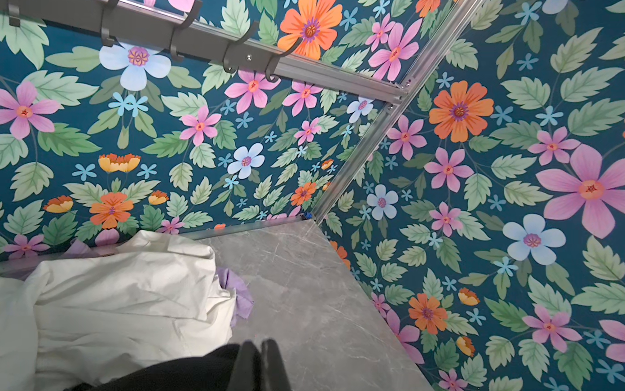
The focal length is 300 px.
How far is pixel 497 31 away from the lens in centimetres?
64.5

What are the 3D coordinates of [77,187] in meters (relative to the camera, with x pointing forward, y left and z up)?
(0.417, 0.368, 0.012)

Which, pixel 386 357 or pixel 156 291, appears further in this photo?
pixel 386 357

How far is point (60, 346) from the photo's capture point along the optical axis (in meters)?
0.33

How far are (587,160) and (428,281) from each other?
0.36 meters

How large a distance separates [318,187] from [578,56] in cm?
55.8

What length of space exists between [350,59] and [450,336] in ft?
2.03

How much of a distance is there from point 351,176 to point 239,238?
0.36 metres

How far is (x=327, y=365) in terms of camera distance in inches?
23.95

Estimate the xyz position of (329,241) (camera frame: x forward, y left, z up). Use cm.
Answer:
(88.7, -4.0, -12.3)

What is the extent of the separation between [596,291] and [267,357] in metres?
0.71

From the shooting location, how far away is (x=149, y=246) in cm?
49.8

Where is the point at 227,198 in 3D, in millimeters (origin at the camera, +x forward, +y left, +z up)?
(662, 196, -6)

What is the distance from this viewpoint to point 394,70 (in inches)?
27.44

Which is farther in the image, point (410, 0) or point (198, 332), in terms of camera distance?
point (410, 0)

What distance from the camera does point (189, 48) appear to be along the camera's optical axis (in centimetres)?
34.8

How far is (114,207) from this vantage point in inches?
19.13

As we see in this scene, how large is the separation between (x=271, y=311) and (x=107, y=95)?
0.47 metres

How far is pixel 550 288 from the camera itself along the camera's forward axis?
0.63 metres

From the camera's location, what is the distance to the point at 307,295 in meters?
0.70

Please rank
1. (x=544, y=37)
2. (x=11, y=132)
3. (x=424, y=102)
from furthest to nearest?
(x=424, y=102) > (x=544, y=37) > (x=11, y=132)

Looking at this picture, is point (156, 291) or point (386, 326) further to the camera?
point (386, 326)

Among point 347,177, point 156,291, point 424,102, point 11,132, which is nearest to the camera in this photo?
point 11,132
